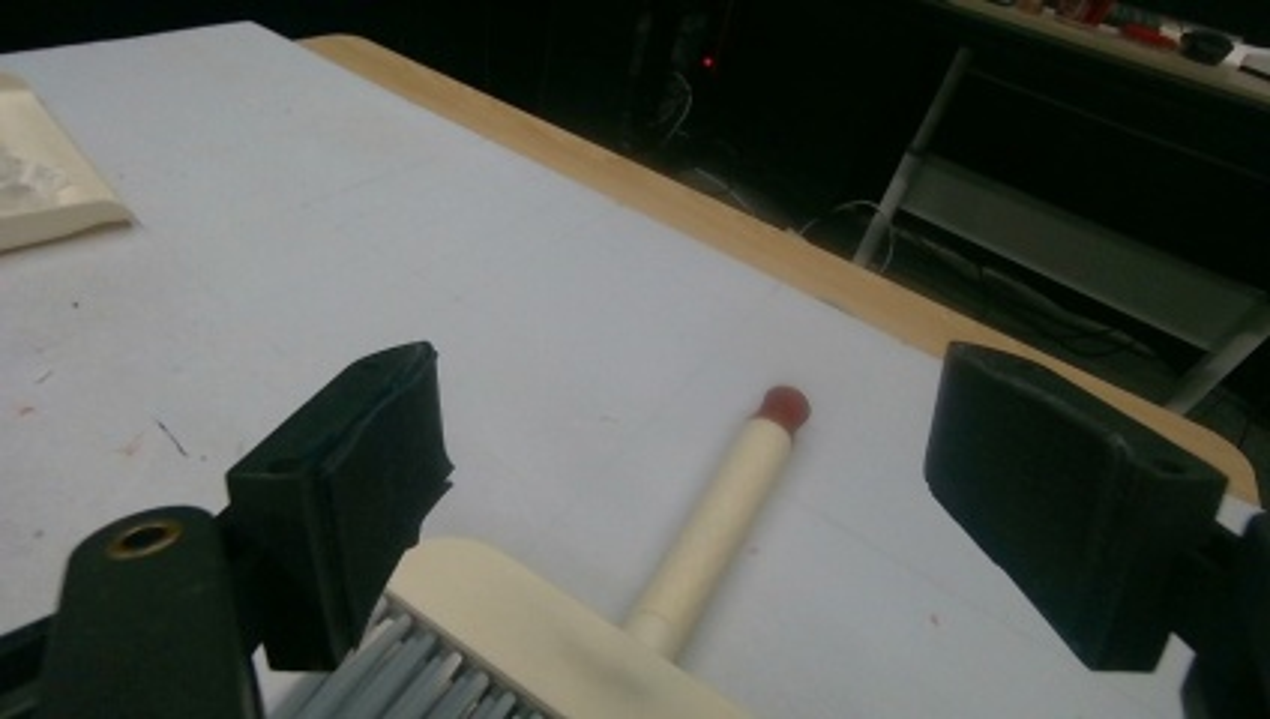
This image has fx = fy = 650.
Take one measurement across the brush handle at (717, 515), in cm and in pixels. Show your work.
Physical size: about 2.0 cm
Edges: (699, 505), (745, 532)
Size in the image = sqrt((745 - 699)^2 + (532 - 505)^2) = 53 px
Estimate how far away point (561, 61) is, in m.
1.573
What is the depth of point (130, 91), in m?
0.431
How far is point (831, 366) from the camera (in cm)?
34.7
